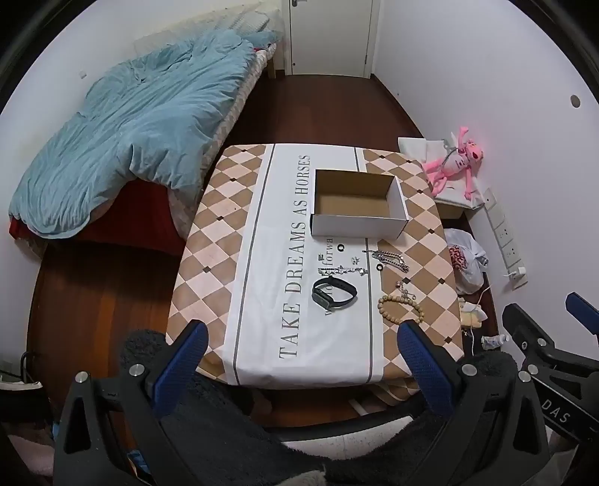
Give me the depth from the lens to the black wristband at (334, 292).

About 15.7 in from the camera.

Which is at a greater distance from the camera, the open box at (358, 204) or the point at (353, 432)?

That would be the open box at (358, 204).

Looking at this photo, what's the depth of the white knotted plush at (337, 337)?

I'd need a view that shows the white knotted plush, and this one doesn't.

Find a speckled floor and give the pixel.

The camera can't see the speckled floor from here.

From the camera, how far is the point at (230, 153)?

About 22.9 in from the camera.

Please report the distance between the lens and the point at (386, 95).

Looks like 65.1 in.

